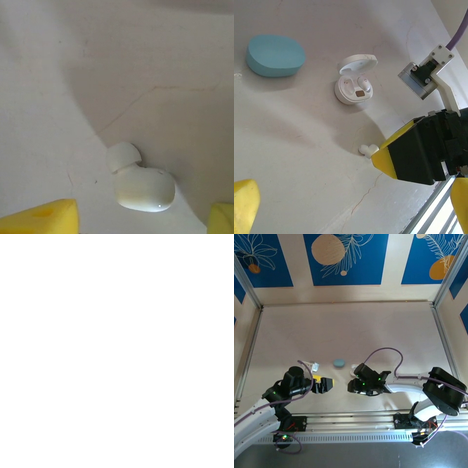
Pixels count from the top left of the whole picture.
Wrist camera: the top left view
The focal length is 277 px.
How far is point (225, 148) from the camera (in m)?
0.082
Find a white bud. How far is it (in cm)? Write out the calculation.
Pixel: (141, 186)
Opposite edges: (119, 203), (147, 167)
Apparent size = √((147 − 119)² + (203 − 167)²) = 46 px
Real size ≈ 1.6 cm
Distance = focal length × real size ÷ apparent size = 277 × 1.6 ÷ 46 = 9.6 cm
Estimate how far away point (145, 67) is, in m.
0.088
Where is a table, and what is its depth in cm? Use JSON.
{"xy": [3, 51], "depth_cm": 12.4}
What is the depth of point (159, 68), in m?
0.086
